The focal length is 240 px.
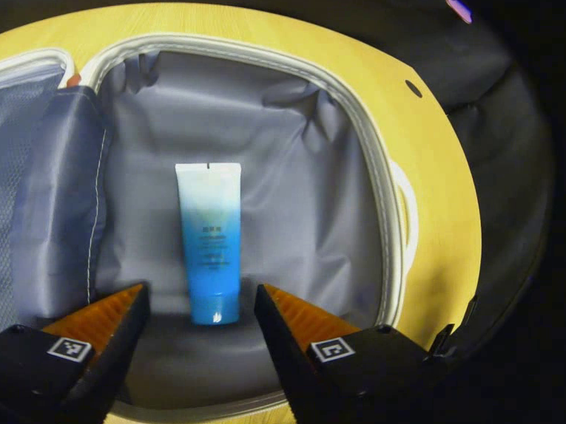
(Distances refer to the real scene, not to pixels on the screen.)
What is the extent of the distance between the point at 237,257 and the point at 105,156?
11.2 centimetres

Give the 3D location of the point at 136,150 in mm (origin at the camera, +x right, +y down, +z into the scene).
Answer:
(-102, -50, 138)

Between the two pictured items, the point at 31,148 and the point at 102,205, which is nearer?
the point at 31,148

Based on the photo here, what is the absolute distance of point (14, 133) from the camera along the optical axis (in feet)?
0.214

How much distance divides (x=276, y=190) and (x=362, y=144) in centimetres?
8.2

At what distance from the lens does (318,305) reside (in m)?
0.174

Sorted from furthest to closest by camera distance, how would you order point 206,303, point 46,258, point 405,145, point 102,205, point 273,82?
point 405,145, point 273,82, point 206,303, point 102,205, point 46,258

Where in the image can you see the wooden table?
(438, 170)

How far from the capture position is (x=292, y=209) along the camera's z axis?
0.189 metres

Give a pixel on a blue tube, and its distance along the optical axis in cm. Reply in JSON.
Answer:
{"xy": [209, 243], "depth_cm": 13.8}

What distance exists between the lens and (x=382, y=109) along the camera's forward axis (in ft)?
1.021

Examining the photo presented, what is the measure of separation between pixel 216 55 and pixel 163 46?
40 millimetres

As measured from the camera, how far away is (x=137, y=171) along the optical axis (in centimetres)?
13.7

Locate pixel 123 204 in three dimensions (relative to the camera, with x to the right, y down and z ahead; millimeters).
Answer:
(-104, -4, 128)

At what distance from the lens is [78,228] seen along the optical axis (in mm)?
80

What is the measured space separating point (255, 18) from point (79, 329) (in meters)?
0.456

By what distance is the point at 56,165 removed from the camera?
6.7 cm

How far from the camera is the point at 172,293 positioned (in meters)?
0.137

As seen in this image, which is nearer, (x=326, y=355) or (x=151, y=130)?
(x=326, y=355)
